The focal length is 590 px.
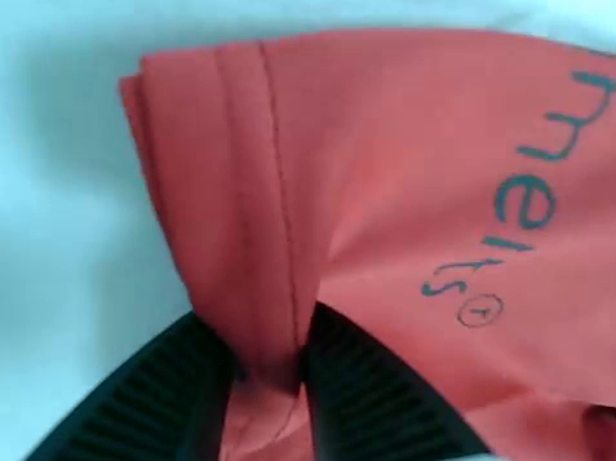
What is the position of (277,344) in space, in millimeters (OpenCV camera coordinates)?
(-7, 25, 131)

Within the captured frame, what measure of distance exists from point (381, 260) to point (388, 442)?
57 millimetres

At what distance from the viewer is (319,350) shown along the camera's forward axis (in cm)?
11.2

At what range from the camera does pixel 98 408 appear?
0.09 meters

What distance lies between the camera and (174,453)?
0.284ft

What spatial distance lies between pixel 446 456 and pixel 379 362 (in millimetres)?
24

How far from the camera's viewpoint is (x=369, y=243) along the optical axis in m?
0.14

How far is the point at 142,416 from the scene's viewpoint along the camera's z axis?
92mm

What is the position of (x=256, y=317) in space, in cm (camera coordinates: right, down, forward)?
(-1.1, 1.9, 12.9)

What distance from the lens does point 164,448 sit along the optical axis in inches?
3.41

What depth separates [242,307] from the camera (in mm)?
129

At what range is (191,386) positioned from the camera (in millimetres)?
101

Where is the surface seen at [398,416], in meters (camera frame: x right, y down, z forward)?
(0.014, 0.029, 0.093)

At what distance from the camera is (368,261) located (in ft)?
0.46
